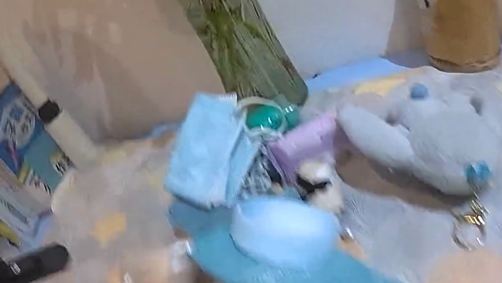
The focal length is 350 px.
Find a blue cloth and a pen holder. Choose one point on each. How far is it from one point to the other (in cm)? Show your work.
Blue cloth: at (213, 154), depth ~ 28.7 cm
Pen holder: at (457, 0), depth ~ 26.3 cm
Difference in the image plane ~ 27.1 cm
Depth difference = 28.7 - 26.3 = 2.4 cm
Total distance = sqrt(difference in the image plane**2 + depth difference**2) = sqrt(27.1**2 + 2.4**2) = 27.2 cm
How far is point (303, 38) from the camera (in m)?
0.407
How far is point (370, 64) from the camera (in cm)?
40.6
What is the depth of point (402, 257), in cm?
21.7
